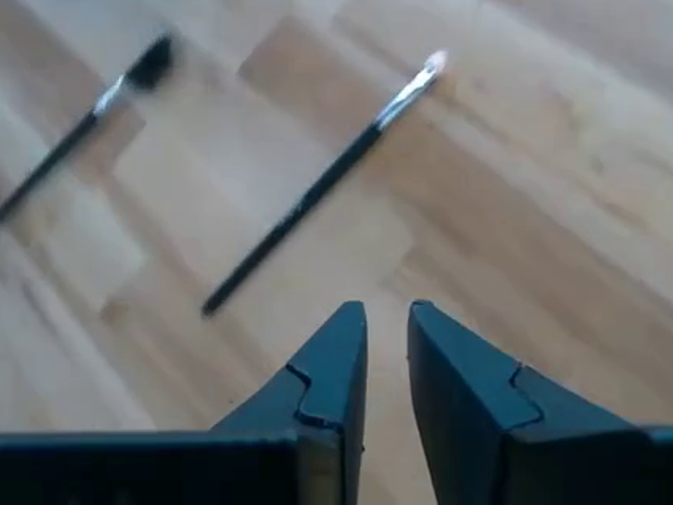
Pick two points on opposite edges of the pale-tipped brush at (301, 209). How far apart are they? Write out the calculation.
Real span ≈ 14.7 cm
Opposite edges: (204, 315), (445, 54)
Apparent span = √((445 - 204)² + (315 - 54)²) = 355 px
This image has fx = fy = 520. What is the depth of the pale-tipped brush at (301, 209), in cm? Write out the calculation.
Depth = focal length · real span / apparent span = 520 · 14.7 / 355 = 21.5 cm
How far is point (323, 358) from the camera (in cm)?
7.7
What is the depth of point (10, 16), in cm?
29.1
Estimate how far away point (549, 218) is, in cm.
18.6
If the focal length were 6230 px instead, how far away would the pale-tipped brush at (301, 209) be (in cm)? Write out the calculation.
Depth = focal length · real span / apparent span = 6230 · 14.7 / 355 = 258.0 cm
